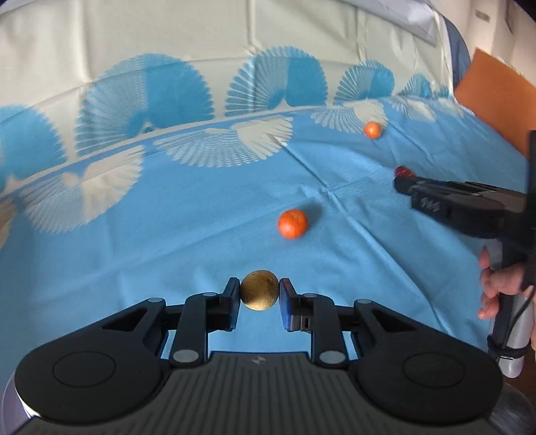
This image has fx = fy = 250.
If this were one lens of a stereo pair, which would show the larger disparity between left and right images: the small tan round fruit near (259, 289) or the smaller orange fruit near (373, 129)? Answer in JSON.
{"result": "the small tan round fruit"}
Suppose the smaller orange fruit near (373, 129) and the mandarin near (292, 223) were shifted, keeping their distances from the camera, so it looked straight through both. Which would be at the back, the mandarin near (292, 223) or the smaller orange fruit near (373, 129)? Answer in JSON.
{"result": "the smaller orange fruit"}
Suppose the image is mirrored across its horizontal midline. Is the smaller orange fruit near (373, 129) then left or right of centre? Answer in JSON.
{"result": "right"}
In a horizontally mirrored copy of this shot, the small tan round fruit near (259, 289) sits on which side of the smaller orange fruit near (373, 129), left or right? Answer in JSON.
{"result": "right"}
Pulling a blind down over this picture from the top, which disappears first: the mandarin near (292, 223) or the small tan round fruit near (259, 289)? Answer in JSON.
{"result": "the mandarin"}
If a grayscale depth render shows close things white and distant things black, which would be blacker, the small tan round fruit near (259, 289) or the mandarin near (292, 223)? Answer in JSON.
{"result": "the mandarin"}
